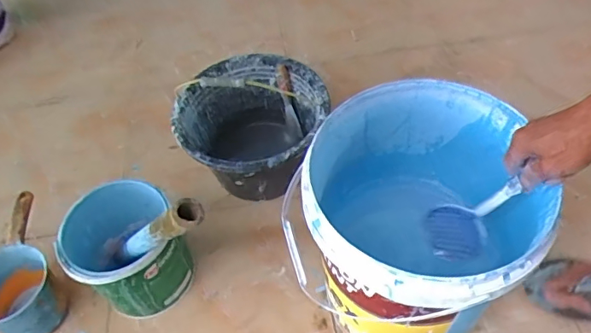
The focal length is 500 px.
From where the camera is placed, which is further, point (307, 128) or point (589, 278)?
point (307, 128)

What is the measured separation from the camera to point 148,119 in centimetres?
127.0

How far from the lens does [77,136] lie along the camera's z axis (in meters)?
1.24

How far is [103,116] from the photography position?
4.191 ft

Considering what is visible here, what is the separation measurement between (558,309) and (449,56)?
0.67 metres

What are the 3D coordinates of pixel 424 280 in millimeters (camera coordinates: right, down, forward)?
(137, 121, 525)

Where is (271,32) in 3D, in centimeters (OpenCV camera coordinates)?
(-6.5, -35.6, 132.0)

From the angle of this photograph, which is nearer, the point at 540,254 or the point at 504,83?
the point at 540,254

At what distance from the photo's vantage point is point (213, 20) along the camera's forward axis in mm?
1351

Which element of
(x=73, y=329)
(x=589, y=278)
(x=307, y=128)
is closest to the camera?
(x=589, y=278)

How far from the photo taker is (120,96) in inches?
52.95

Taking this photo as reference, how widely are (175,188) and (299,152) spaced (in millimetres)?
351

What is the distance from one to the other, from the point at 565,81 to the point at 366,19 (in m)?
0.54

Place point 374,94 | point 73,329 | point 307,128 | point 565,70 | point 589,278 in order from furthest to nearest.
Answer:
point 565,70 → point 307,128 → point 73,329 → point 589,278 → point 374,94

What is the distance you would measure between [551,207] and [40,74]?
1.36 metres

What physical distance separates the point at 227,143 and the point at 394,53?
1.719 feet

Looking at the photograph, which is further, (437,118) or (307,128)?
(307,128)

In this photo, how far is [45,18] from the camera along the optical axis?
1.55 m

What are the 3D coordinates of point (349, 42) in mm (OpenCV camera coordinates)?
(148, -340, 1355)

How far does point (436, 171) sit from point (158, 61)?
0.91 meters

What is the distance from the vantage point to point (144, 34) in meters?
1.42

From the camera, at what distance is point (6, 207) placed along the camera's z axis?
1107 mm

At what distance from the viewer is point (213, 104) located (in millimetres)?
1047
